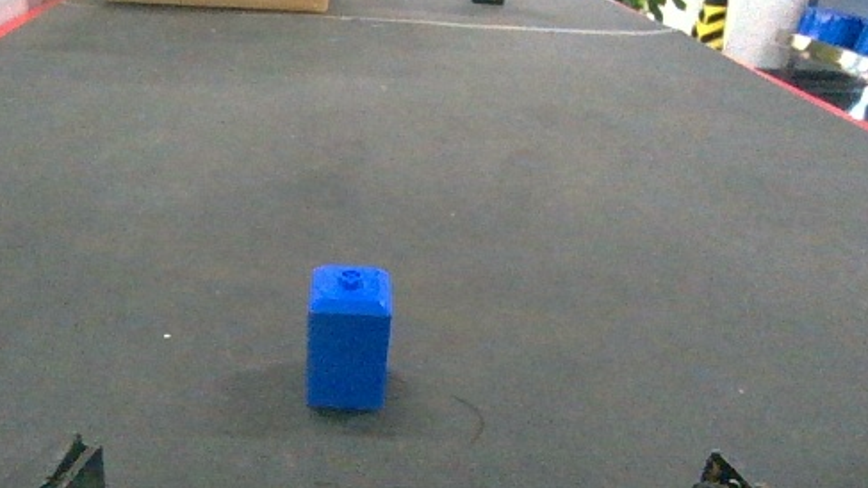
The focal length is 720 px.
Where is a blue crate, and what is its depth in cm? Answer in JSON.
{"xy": [350, 298], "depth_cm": 38.8}
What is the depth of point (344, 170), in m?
0.74
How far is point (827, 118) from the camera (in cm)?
98.3
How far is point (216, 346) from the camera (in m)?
0.47
